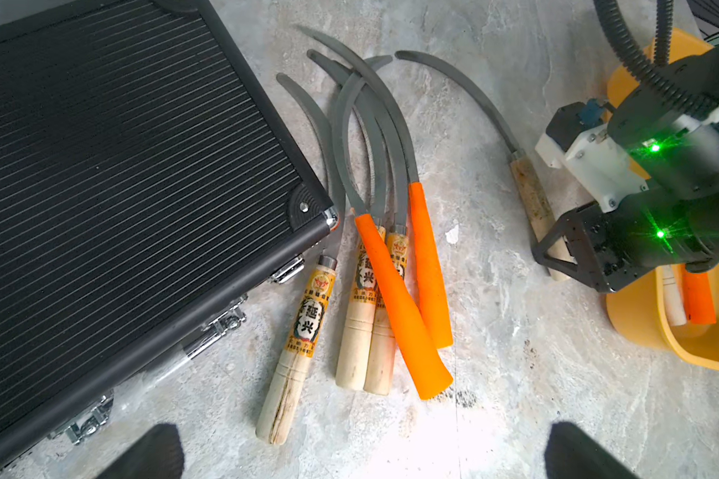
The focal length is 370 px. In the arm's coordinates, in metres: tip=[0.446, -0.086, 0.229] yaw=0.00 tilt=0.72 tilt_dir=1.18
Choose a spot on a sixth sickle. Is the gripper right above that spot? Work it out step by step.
Sixth sickle: pixel (530, 192)
Going straight down, the gripper lands at: (276, 344)
Error right in the picture ≈ 0.260 m
Error up in the picture ≈ 0.137 m
Picture right, in the arm's axes = (cos(yaw), sin(yaw)) = (cos(0.00), sin(0.00)) = (1.000, 0.000)
Picture up, in the arm's axes = (-sin(yaw), cos(yaw)) = (0.000, 1.000)
Move = error right * picture right + error up * picture up = 0.260 * (1.000, 0.000) + 0.137 * (0.000, 1.000) = (0.260, 0.137) m
New position = tip + move = (0.446, -0.086) + (0.260, 0.137) = (0.706, 0.051) m
Length of the move = sqrt(0.260^2 + 0.137^2) = 0.294 m
Lined up (within 0.02 m)? 0.294 >= 0.02, so no
